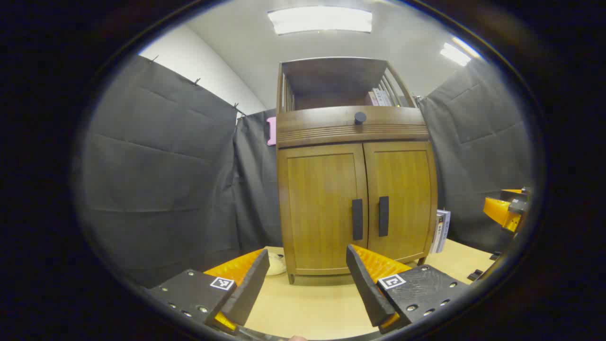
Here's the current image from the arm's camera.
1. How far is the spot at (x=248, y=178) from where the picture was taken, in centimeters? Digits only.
146.4
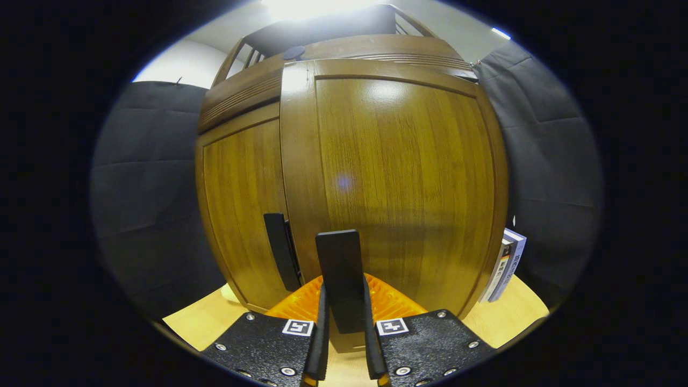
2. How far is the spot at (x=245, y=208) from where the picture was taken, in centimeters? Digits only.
24.8
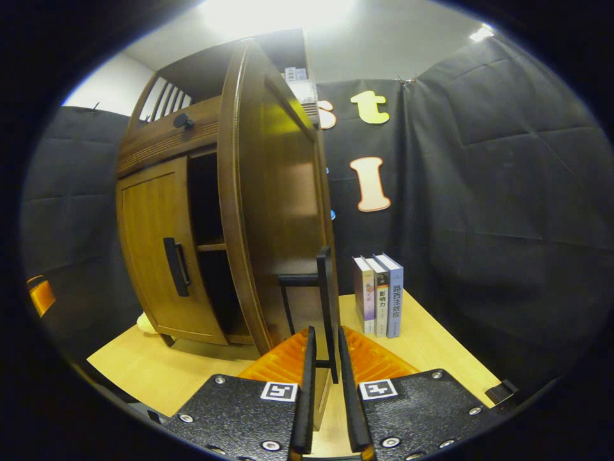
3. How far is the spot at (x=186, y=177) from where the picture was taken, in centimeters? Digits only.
36.7
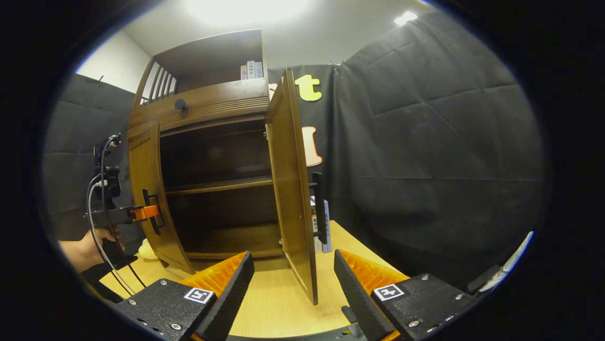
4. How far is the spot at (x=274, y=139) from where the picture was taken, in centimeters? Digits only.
37.7
